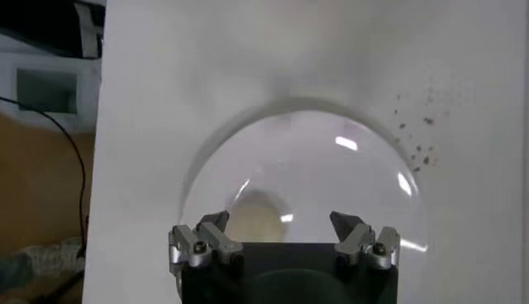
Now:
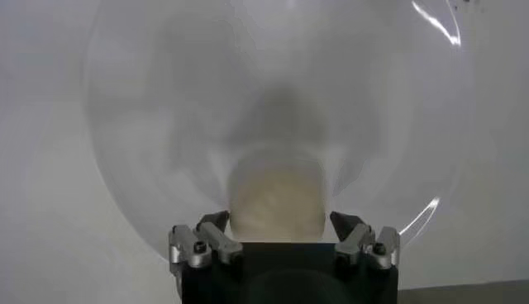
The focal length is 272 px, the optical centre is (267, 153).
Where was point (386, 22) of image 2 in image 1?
[371, 180]
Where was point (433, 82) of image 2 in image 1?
[403, 220]
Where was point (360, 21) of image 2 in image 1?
[355, 178]
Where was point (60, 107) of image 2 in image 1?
[155, 224]
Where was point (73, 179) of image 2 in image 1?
[157, 272]
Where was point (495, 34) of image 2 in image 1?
[446, 185]
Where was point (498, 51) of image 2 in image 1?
[449, 197]
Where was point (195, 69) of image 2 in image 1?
[245, 205]
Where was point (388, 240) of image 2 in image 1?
on the gripper
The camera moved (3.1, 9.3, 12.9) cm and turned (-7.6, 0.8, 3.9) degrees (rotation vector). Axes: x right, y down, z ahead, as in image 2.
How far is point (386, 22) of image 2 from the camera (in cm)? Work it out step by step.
In image 1: (371, 180)
Lens distortion: small
Corrected for the turn = (371, 180) rotated by (7.6, -0.8, -3.9) degrees = (367, 137)
Parallax in y = 137 - 22 = 115 px
Pixels from centre = 137 - 153 = -16 px
Depth = (focal length × move down - pixels from centre × move ahead) / parallax = (272 × 9.3 - (-16) × 12.9) / 115 = (2529.6 - (-206.4)) / 115 = 2736 / 115 = 23.8 cm
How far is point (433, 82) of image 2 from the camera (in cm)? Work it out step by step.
In image 1: (403, 220)
Lens distortion: small
Corrected for the turn = (403, 220) rotated by (7.6, -0.8, -3.9) degrees = (398, 174)
Parallax in y = 174 - 82 = 92 px
Pixels from centre = 174 - 153 = 21 px
Depth = (focal length × move down - pixels from centre × move ahead) / parallax = (272 × 9.3 - 21 × 12.9) / 92 = (2529.6 - 270.9) / 92 = 2258.7 / 92 = 24.6 cm
